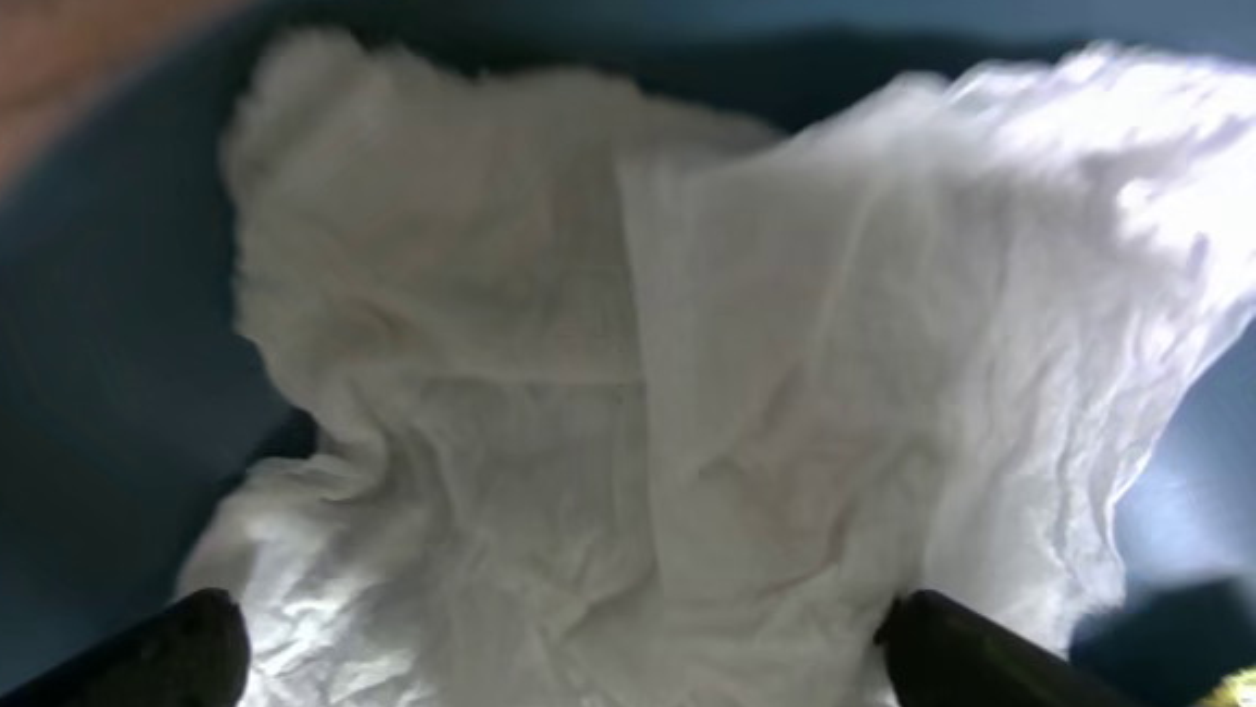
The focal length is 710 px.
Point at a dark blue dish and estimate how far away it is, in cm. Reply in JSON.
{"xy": [16, 444], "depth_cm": 11.9}
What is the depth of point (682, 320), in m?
0.097
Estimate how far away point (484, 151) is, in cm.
10.0
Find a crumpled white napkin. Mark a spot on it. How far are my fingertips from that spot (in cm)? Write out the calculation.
Where the fingertips would meet: at (557, 630), depth ≈ 9.5 cm
Crumpled white napkin: at (688, 379), depth ≈ 9.8 cm
Forward = object depth - fingertip depth = 9.8 - 9.5 = 0.3 cm
Right of the fingertips ≈ 1.8 cm
Down from the fingertips ≈ -3.4 cm
Distance = √(forward² + right² + down²) = √(0.3² + 1.8² + (-3.4)²) = 3.9 cm
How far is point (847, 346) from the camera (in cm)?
9.5
